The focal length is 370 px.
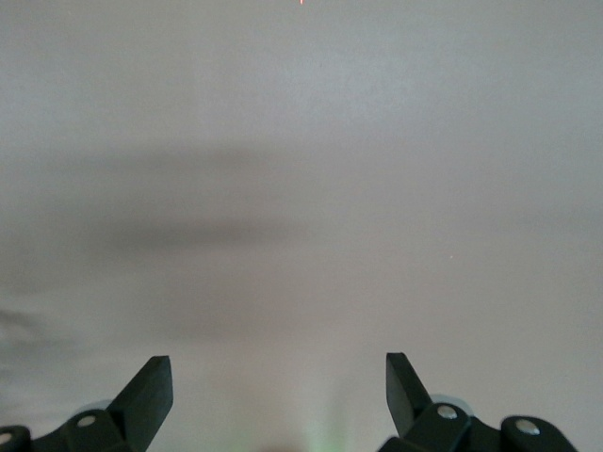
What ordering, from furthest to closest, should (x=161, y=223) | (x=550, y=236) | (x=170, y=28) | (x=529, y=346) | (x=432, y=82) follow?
(x=529, y=346)
(x=550, y=236)
(x=161, y=223)
(x=432, y=82)
(x=170, y=28)

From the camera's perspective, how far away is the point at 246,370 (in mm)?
595

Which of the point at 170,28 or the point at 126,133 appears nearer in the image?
the point at 170,28

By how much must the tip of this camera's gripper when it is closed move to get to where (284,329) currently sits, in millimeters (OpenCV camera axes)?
(-20, 101, 411)

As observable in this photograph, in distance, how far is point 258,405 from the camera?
61.8cm

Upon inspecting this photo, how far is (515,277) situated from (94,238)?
63.5 cm

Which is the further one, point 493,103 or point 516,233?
point 516,233

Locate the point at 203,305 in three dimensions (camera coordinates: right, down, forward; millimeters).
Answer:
(-154, 119, 556)

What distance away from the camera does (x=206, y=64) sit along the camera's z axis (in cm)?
45.6

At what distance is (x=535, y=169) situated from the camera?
517 millimetres

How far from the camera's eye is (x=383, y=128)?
1.609ft

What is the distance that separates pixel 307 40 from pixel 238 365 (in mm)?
493

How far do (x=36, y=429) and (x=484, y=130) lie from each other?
0.849 metres

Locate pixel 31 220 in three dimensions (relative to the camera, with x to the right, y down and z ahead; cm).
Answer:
(-38.0, -0.9, 50.3)

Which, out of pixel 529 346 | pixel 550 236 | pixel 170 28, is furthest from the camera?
pixel 529 346

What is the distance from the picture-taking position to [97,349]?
56.9 cm

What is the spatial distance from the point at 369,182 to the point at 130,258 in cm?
36.1

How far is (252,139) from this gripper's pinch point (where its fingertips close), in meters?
0.372

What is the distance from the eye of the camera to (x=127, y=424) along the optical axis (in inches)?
4.50

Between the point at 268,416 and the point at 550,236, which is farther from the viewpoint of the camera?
the point at 268,416

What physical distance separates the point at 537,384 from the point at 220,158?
65.4 cm

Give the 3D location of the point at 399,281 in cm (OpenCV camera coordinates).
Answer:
(14.8, 8.2, 56.0)

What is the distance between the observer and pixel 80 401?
597mm

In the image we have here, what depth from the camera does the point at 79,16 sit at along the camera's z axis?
43.3 cm

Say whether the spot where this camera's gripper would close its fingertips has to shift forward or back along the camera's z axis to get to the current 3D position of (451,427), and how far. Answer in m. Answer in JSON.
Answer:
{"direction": "back", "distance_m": 0.067}

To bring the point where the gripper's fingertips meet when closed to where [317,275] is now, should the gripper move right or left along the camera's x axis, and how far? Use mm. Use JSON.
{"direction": "right", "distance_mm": 31}

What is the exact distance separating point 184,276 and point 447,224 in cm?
39.6
